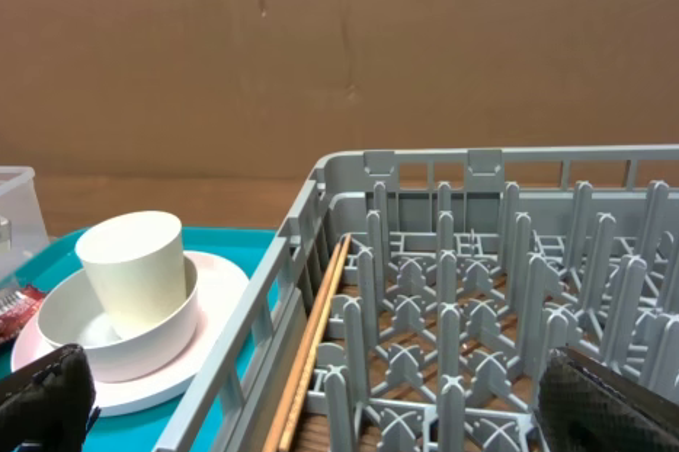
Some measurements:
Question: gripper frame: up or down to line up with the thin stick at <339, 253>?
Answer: You'd move down.

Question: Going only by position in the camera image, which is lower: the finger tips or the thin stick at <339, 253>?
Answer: In the camera image, the finger tips appear lower than the thin stick at <339, 253>.

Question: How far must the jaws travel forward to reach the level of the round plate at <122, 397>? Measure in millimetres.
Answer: Close to 157 millimetres.

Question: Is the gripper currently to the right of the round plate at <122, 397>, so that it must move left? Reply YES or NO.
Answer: YES

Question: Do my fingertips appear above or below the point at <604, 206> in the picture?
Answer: In the picture, the fingertips are below the point at <604, 206>.

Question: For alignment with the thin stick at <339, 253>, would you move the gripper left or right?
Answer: From what I can see, right.

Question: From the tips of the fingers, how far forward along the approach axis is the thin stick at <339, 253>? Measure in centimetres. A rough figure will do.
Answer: The thin stick at <339, 253>: 30 centimetres.

